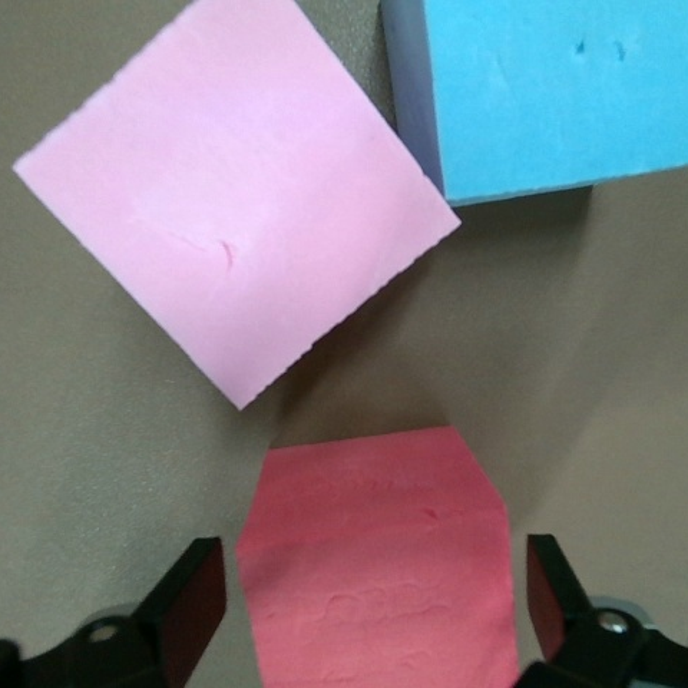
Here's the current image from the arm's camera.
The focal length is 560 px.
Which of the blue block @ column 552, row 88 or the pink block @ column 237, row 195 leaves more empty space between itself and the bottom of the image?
the blue block

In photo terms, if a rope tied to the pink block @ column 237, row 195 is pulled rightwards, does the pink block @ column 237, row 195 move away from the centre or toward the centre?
toward the centre

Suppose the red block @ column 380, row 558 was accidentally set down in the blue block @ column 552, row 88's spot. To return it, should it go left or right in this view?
left

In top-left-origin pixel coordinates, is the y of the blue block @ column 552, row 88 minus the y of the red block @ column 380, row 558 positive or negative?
negative

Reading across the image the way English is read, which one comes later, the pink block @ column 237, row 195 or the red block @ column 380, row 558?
the red block

